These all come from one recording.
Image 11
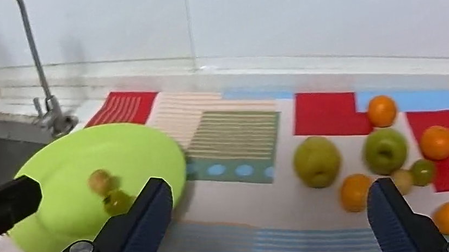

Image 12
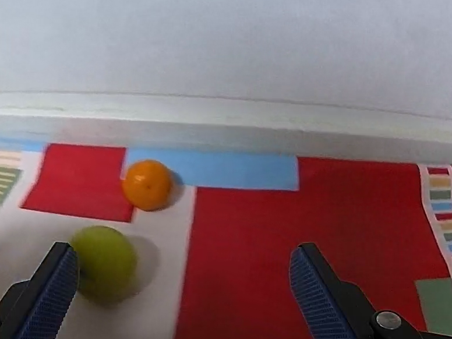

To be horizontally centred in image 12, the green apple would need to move right.
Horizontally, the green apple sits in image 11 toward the right.
